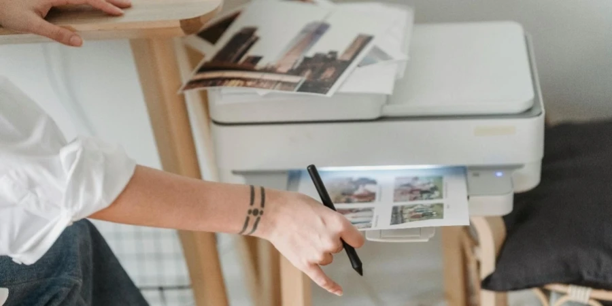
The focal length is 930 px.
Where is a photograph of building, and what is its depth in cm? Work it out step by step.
Pixel: (280, 68)
Endpoints: (197, 69), (368, 43)
Size in pixels = √((368 - 197)² + (69 - 43)²) = 173 px
Real size ≈ 23.3 cm
Distance = focal length · real size / size in pixels = 930 · 23.3 / 173 = 125.3 cm
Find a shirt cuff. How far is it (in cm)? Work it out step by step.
Pixel: (94, 175)
Endpoints: (77, 220), (107, 143)
Size in pixels = √((107 - 77)² + (220 - 143)²) = 83 px
Real size ≈ 9.0 cm
Distance = focal length · real size / size in pixels = 930 · 9.0 / 83 = 100.8 cm
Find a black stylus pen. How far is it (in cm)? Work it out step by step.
Pixel: (331, 205)
Endpoints: (311, 164), (361, 275)
Size in pixels = √((361 - 311)² + (275 - 164)²) = 122 px
Real size ≈ 14.4 cm
Distance = focal length · real size / size in pixels = 930 · 14.4 / 122 = 109.8 cm
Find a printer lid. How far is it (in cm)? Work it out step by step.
Pixel: (423, 83)
Endpoints: (213, 119), (529, 59)
Size in pixels = √((529 - 213)² + (119 - 59)²) = 322 px
Real size ≈ 43.5 cm
Distance = focal length · real size / size in pixels = 930 · 43.5 / 322 = 125.6 cm
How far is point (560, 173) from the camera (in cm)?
145.4
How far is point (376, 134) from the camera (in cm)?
124.3
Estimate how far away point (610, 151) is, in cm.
146.4
